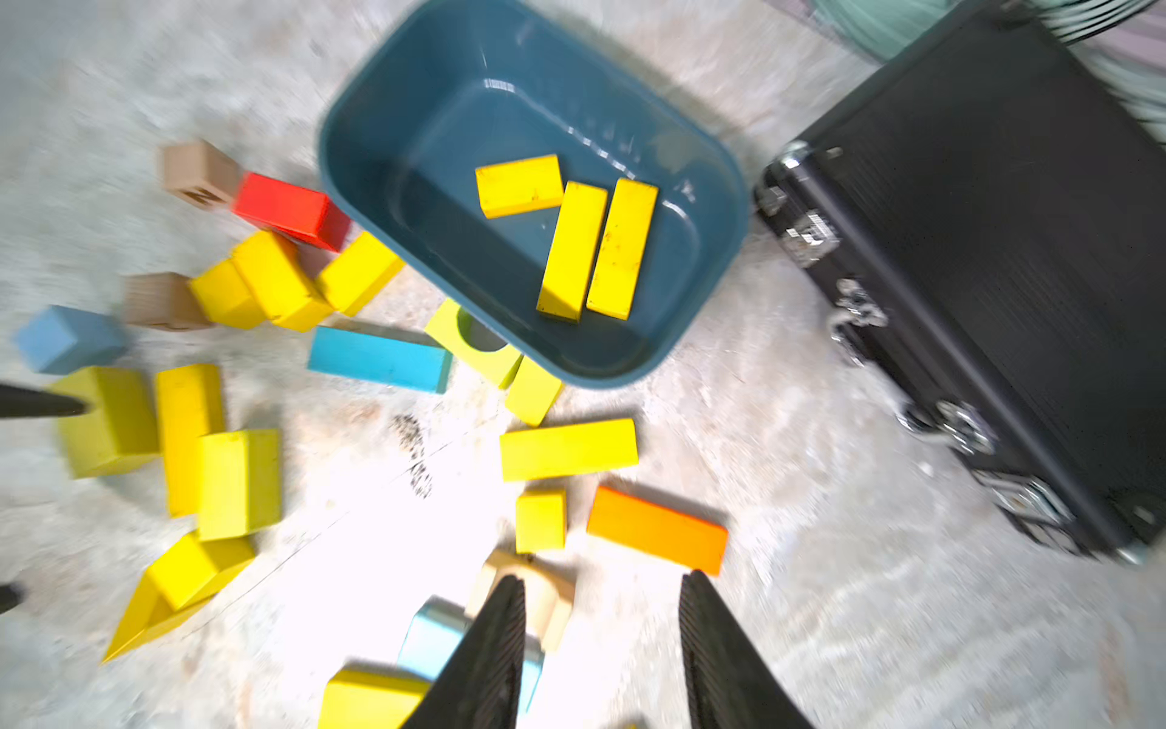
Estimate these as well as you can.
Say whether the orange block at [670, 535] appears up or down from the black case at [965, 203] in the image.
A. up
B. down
B.
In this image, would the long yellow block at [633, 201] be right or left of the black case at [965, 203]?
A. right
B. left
B.
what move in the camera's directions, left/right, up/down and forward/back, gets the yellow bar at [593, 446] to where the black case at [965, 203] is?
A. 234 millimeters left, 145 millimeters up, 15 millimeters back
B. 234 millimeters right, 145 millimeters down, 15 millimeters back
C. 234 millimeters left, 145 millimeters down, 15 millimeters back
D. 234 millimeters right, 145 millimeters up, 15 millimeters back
D.
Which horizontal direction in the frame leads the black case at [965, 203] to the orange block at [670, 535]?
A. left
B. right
A.
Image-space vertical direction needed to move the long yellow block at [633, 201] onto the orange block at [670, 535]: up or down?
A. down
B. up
A.
